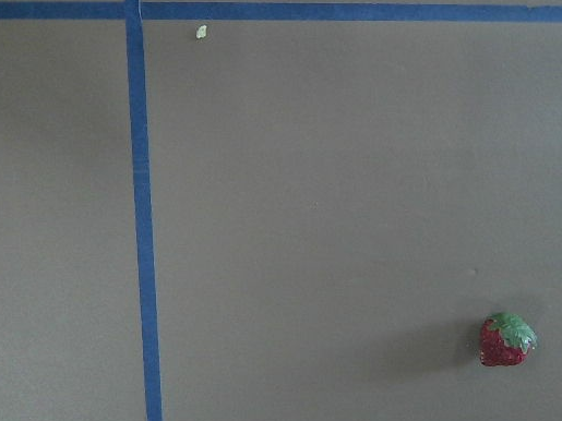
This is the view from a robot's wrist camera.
Question: Across, is the strawberry at pixel (507, 337) bigger than 1 cm?
Answer: Yep.

Question: i need the depth for the strawberry at pixel (507, 337)
Reply in plain English.
Answer: Roughly 30.4 cm from the viewpoint.

